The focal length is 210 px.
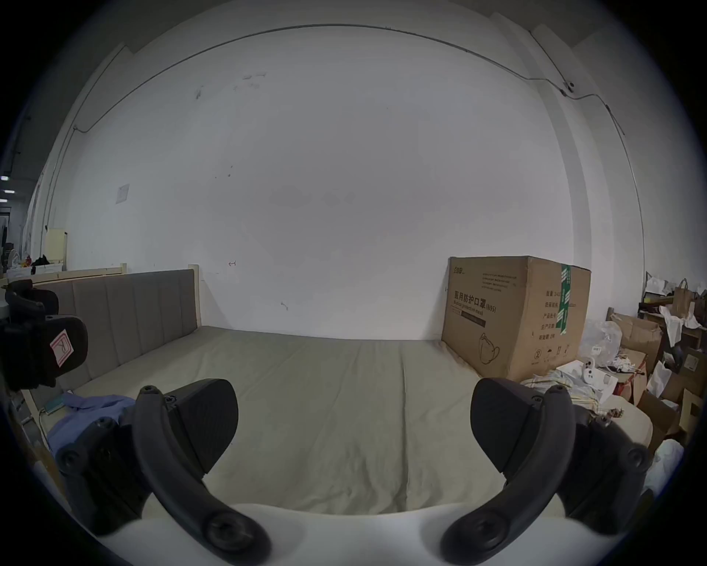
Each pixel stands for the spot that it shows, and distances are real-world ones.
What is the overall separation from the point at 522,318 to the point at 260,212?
1.313 meters

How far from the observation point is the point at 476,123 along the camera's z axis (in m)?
1.003

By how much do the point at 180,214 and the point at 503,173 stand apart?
85.94 inches

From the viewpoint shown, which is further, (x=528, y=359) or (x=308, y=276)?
(x=308, y=276)

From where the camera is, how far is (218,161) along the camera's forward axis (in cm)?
100.5

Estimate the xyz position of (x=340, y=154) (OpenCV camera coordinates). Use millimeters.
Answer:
(-70, -726, 1041)

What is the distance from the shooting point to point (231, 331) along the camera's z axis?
42.29 inches

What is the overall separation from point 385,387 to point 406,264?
68.0 centimetres

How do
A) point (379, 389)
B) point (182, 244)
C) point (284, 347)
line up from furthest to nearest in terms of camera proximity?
point (182, 244) > point (284, 347) > point (379, 389)

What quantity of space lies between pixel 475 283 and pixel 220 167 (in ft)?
5.216

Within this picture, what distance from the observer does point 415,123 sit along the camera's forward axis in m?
1.023

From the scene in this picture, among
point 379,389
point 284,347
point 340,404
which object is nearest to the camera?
point 340,404

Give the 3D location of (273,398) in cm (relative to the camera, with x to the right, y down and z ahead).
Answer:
(-24.2, 34.7, 54.0)

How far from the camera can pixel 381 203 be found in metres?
1.082

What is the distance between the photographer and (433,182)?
3.516ft

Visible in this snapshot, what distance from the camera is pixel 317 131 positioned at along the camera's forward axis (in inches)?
40.04

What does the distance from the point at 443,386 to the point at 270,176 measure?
4.336 feet

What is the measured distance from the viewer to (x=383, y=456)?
356 mm

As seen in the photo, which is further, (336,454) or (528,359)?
(528,359)

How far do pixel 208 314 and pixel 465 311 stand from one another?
4.799 feet

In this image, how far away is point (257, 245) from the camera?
3.530 feet

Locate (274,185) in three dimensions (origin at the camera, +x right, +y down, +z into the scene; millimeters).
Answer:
(-442, -551, 1046)

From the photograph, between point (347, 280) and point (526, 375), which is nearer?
point (526, 375)
